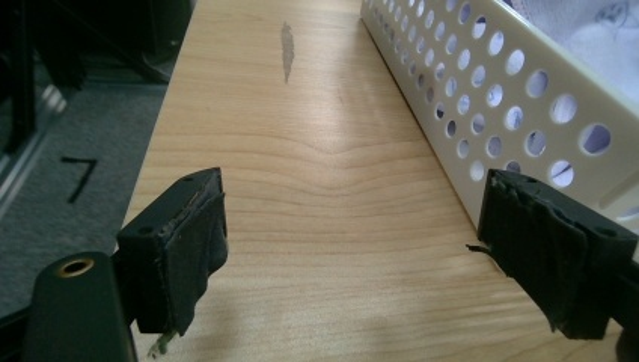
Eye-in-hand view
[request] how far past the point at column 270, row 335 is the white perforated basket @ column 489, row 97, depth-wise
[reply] 2.8cm behind.
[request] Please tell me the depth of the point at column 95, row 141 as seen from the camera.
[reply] Its depth is about 105.9cm.
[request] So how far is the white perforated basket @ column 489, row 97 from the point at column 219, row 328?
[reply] 14.2cm or so.
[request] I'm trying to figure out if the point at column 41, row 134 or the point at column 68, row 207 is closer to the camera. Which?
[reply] The point at column 68, row 207 is nearer.
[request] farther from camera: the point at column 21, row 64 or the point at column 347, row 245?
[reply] Farther: the point at column 21, row 64
